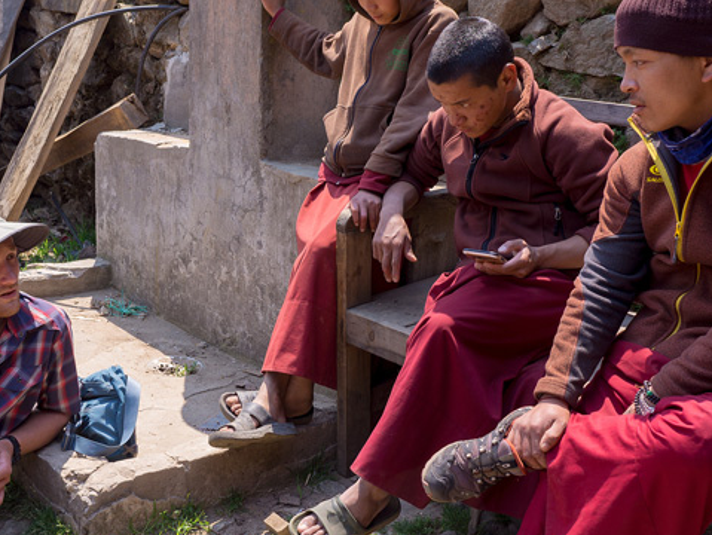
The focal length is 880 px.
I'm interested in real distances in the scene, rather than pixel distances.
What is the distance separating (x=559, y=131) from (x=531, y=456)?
1.03 metres

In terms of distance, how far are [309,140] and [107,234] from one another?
5.36ft

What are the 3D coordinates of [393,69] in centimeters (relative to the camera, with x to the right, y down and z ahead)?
(14, -74, 329)

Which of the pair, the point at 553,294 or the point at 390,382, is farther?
the point at 390,382

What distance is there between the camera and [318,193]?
11.1 ft

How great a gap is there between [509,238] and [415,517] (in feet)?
3.36

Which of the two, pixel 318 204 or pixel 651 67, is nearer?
pixel 651 67

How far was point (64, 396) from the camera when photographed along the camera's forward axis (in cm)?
297

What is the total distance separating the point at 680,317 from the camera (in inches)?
86.2

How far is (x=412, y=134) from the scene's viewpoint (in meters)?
3.12

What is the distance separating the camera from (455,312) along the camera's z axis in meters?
2.51

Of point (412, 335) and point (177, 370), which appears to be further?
point (177, 370)

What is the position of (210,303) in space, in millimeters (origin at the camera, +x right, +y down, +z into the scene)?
(-726, 181, 4369)

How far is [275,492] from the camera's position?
10.9 ft

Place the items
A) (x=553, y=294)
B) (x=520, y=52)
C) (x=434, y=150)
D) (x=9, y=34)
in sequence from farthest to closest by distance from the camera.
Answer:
(x=9, y=34)
(x=520, y=52)
(x=434, y=150)
(x=553, y=294)

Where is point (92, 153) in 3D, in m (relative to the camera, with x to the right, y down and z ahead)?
(-1.99, -0.86, 6.60)

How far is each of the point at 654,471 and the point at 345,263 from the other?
141cm

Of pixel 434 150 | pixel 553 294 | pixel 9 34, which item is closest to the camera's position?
pixel 553 294

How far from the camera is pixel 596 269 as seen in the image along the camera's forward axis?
7.56 feet

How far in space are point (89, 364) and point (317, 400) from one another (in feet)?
3.86

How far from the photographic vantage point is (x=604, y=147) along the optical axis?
2657 millimetres

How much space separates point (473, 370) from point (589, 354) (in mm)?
377

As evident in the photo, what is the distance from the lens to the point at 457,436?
248 centimetres
